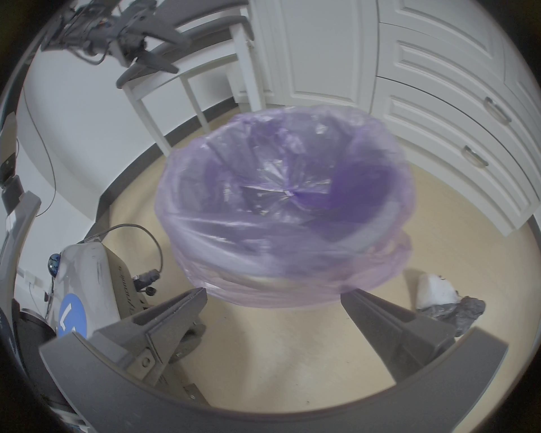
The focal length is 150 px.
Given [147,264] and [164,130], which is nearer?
[147,264]

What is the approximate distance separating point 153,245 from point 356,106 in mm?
858

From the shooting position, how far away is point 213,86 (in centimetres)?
77.8

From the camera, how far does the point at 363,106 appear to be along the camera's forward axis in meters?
0.385

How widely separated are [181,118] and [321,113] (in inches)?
40.52

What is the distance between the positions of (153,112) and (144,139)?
6.93 inches

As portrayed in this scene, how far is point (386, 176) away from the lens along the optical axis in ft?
0.322

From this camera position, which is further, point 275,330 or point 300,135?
point 275,330

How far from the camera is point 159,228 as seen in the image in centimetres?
43.9

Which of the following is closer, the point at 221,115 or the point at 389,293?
the point at 389,293

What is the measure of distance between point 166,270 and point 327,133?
485 mm

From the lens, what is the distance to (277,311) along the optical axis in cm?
26.0

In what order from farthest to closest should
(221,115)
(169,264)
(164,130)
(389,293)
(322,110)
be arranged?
(221,115) > (164,130) > (169,264) > (389,293) > (322,110)

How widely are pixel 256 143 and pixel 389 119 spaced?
1.640 ft

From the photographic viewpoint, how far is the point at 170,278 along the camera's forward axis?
0.331 m

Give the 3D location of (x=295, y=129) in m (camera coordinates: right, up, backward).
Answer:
(0.036, 0.127, -0.192)

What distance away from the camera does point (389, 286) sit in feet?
0.772

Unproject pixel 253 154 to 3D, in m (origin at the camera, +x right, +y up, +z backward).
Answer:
(-0.026, 0.100, -0.221)

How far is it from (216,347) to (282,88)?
926 millimetres

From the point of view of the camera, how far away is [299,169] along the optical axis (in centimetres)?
21.0

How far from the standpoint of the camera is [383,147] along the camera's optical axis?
0.109 metres

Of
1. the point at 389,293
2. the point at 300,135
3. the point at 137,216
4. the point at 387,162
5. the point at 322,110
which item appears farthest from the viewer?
the point at 137,216

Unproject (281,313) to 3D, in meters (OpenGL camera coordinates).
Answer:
(0.021, -0.190, -0.256)
